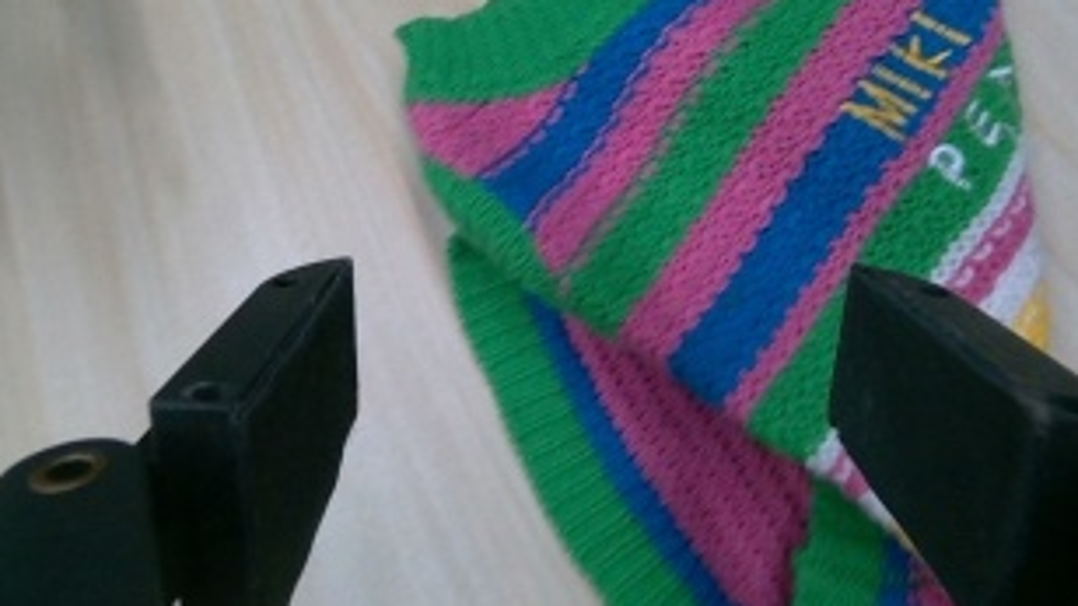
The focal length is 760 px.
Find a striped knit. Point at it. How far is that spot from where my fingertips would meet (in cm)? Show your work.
Where the fingertips would meet: at (580, 296), depth: about 11.2 cm
Striped knit: at (715, 106), depth: about 17.2 cm
Ahead = object depth - fingertip depth = 17.2 - 11.2 = 6.0 cm
Right of the fingertips: about 3.5 cm
Down from the fingertips: about -3.9 cm
Straight-line distance = sqrt(ahead^2 + right^2 + down^2) = sqrt(6.0^2 + 3.5^2 + (-3.9)^2) = 8.0 cm
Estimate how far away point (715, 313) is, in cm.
16.4
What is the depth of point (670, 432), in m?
0.17
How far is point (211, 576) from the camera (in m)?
0.07
